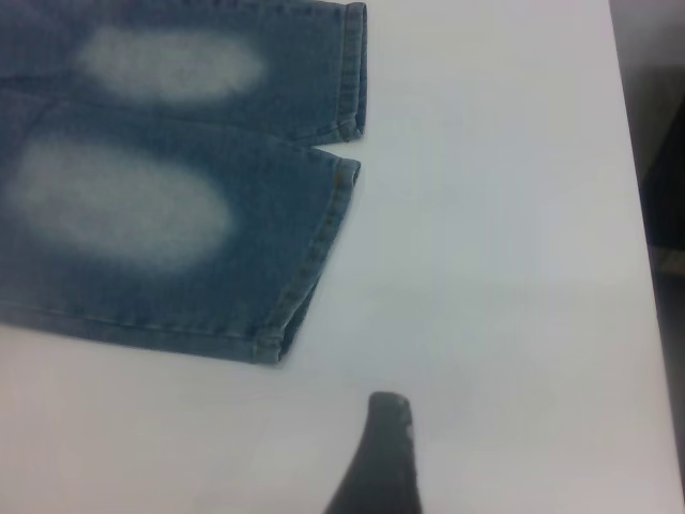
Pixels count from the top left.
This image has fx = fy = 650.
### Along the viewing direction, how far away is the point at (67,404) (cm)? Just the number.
42

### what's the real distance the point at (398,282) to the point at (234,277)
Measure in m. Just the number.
0.12

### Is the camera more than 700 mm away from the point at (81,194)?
no

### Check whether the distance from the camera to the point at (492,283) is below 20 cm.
no

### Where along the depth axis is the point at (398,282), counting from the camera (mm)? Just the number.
474

